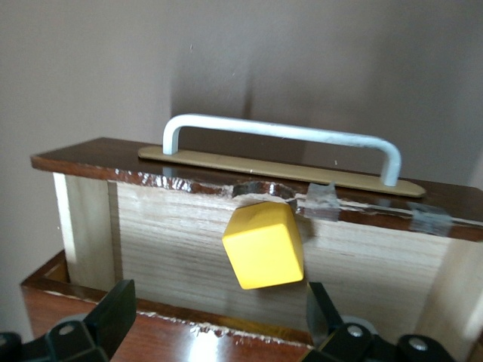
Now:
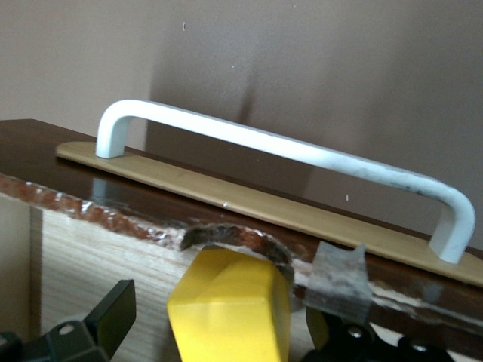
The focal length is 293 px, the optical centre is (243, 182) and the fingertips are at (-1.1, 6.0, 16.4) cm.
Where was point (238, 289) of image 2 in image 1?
[266, 223]
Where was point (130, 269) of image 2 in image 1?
[186, 232]
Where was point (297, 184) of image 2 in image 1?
[295, 156]
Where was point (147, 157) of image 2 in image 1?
[194, 150]
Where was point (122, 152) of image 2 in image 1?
[177, 150]
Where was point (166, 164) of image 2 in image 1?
[207, 153]
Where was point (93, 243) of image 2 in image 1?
[157, 218]
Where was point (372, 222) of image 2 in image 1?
[343, 171]
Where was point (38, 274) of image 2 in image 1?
[118, 248]
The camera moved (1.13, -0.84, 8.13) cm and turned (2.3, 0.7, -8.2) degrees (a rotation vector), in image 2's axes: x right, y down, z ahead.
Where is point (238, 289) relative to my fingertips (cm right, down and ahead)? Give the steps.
Same point in image 1: (266, 223)
Lens distortion: small
Without the rotation = (266, 223) rotated by (-2.3, -0.7, 8.2) degrees = (256, 238)
Disparity in y = 238 - 289 = -51 px
Pixels from centre = 238 - 182 = 56 px
Depth = (focal length × move down - pixels from centre × move ahead) / disparity = (293 × (-0.84) - 56 × 8.13) / (-51) = (-246.12 - 455.28) / (-51) = -701.4 / (-51) = 13.8 cm
Right of the camera = (x - centre x) × depth / focal length = (238 - 243) × 13.8 / 293 = -0.2 cm
Down from the camera = (y - centre y) × depth / focal length = (289 - 182) × 13.8 / 293 = 5.0 cm
From the fingertips = (right, down, depth) - fingertips = (-0.2, 5.0, 13.8) - (-1.1, 6.0, 16.4) = (0.9, -1.0, -2.6) cm
If I closed now, would that point be between the fingertips? maybe
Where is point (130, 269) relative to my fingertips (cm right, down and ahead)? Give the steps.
Same point in image 1: (186, 232)
Lens distortion: small
Without the rotation = (186, 232) rotated by (-2.3, -0.7, 8.2) degrees = (174, 235)
Disparity in x = 174 - 130 = 44 px
Pixels from centre = 174 - 243 = -69 px
Depth = (focal length × move right - pixels from centre × move ahead) / disparity = (293 × 1.13 - (-69) × 8.13) / 44 = (331.09 - (-560.97)) / 44 = 892.06 / 44 = 20.3 cm
Right of the camera = (x - centre x) × depth / focal length = (130 - 243) × 20.3 / 293 = -7.8 cm
Down from the camera = (y - centre y) × depth / focal length = (269 - 182) × 20.3 / 293 = 6.0 cm
From the fingertips = (right, down, depth) - fingertips = (-7.8, 6.0, 20.3) - (-1.1, 6.0, 16.4) = (-6.7, 0.0, 3.9) cm
If I closed now, would that point be between the fingertips? no
